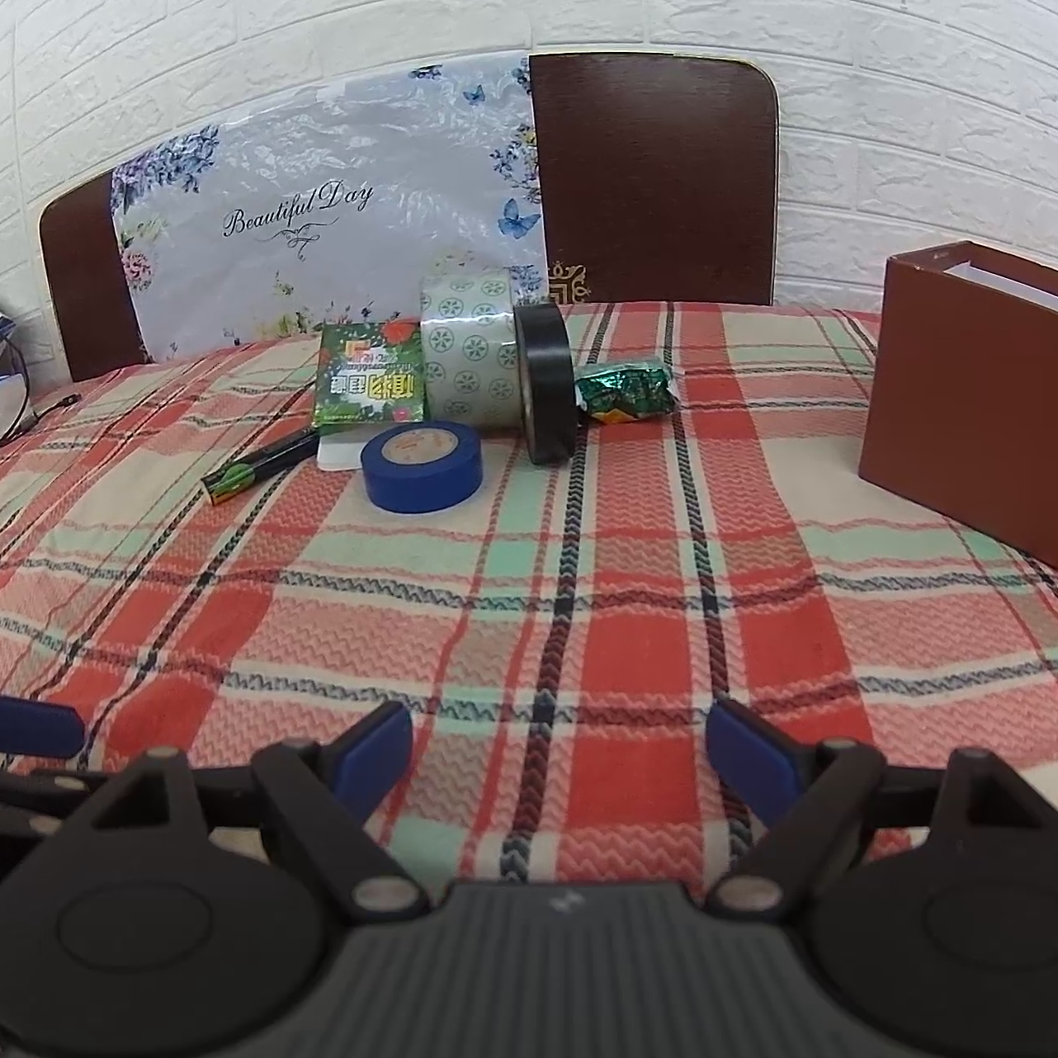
the blue tape roll at (422, 465) camera depth: 25.7 cm.
breadth of the blue tape roll at (422, 465): 5.4 cm.
the black tape roll at (548, 380) longest visible dimension: 7.5 cm.
real distance the green foil packet at (626, 393) to the flowered plastic bag at (321, 232): 38.9 cm.
spatial distance the tall brown box at (1047, 430) to the green-and-black marker at (259, 475): 35.8 cm.
